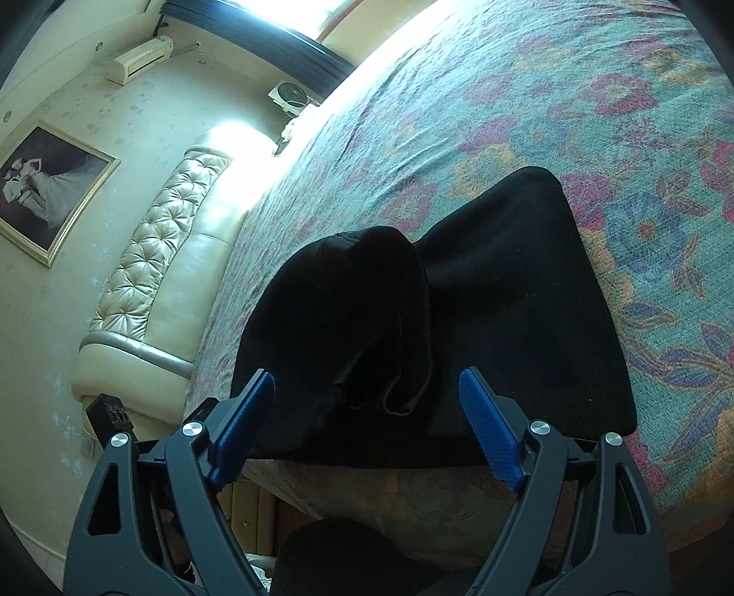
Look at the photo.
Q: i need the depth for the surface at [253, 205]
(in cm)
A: 141.8 centimetres
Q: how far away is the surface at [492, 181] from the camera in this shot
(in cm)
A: 21.2 centimetres
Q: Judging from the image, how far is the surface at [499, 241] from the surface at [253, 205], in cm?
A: 153.4 centimetres
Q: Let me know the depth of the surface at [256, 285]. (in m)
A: 0.678 metres
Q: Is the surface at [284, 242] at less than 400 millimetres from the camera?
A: no
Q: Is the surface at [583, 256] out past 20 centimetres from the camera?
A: no
